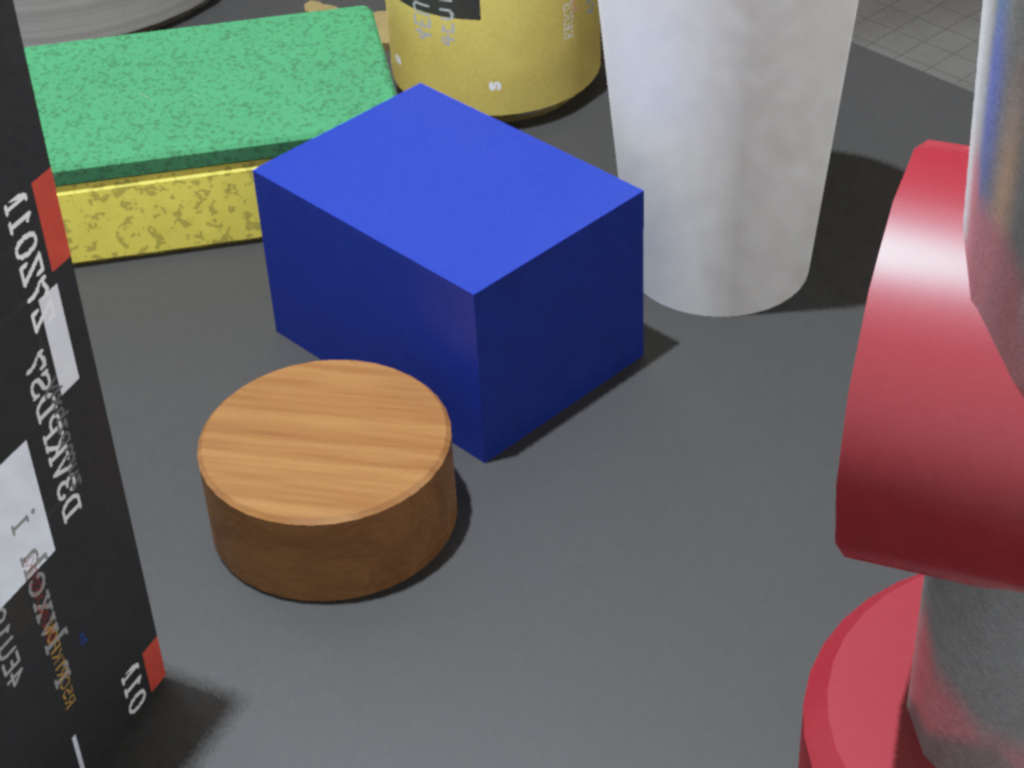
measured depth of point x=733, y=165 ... 44.6 centimetres
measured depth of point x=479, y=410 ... 42.9 centimetres
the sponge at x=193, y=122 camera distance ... 50.4 centimetres
